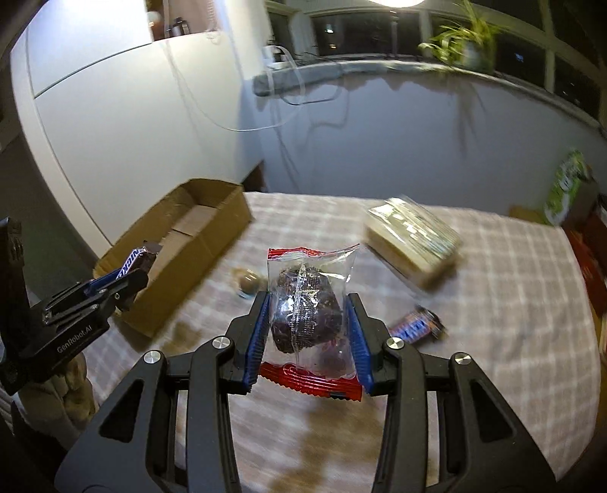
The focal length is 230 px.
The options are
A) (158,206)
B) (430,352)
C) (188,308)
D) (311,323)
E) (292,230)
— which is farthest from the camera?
(158,206)

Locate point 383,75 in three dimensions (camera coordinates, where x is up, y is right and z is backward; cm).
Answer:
(46.4, 22.2, -51.3)

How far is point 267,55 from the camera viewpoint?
2.281ft

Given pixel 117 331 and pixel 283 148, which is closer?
pixel 117 331

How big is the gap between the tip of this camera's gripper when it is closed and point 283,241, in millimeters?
206

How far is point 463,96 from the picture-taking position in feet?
1.505

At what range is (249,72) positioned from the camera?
2.144 feet

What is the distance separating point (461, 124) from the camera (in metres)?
0.521

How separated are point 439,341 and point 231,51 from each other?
2.911 feet

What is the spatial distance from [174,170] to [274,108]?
0.407m

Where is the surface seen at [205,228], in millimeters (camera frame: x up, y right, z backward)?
(14, -129, -286)

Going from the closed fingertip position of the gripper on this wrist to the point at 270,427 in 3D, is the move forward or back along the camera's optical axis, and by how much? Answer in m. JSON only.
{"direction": "forward", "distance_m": 0.030}

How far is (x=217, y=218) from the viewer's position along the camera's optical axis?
0.303 m

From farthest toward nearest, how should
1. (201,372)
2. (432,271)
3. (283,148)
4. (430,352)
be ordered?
(283,148) → (432,271) → (430,352) → (201,372)

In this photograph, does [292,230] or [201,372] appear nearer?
[201,372]

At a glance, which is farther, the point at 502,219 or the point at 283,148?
the point at 283,148

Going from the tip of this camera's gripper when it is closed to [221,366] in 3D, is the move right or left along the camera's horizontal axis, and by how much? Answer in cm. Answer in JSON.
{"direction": "left", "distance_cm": 2.9}

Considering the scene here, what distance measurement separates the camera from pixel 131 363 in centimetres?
21.2

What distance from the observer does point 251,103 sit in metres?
0.703

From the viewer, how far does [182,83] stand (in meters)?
0.433

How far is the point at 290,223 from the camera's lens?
35.2cm

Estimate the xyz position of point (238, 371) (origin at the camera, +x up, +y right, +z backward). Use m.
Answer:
(-0.044, -0.022, -0.067)

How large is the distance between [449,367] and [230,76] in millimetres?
827

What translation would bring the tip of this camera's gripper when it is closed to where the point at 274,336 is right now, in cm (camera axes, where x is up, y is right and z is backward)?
(-0.9, -1.5, 2.8)

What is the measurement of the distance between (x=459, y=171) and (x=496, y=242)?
0.498 meters

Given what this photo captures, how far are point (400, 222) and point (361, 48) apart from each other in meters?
1.340

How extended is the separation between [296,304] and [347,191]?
0.792 m
